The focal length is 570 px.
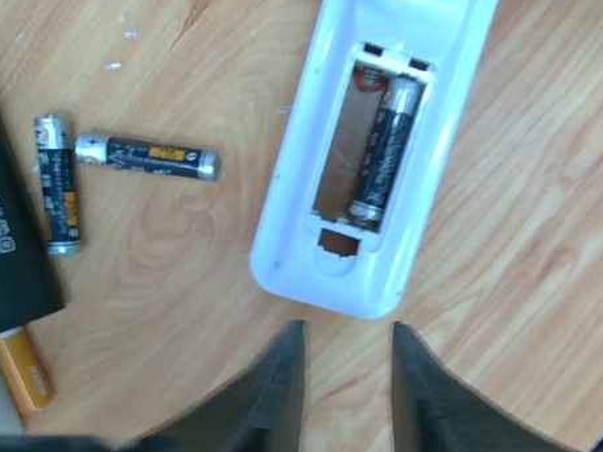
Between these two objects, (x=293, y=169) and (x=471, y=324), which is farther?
(x=471, y=324)

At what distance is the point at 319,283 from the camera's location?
0.550ft

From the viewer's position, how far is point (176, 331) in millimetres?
195

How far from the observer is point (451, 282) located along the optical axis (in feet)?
0.622

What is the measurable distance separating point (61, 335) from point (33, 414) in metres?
0.031

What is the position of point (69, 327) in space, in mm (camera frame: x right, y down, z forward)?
(-77, 34, 196)

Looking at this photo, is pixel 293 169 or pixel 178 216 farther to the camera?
pixel 178 216

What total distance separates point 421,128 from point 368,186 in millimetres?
23

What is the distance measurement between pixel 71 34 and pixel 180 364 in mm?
110

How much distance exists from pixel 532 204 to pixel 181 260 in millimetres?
118

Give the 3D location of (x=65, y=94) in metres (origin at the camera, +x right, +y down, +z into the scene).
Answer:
(-0.073, -0.041, 0.188)

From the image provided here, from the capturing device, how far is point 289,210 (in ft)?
0.550

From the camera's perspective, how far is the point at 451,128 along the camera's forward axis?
0.166 meters

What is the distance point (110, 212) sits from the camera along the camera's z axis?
191 mm

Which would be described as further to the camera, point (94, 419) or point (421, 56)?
point (94, 419)

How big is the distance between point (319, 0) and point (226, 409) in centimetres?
13.6

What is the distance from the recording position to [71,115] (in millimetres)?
189

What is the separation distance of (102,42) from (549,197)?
0.496 ft

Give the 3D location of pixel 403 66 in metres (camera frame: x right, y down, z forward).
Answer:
(0.029, -0.045, 0.162)

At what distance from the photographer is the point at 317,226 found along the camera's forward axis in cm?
16.8

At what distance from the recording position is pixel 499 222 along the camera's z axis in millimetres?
187
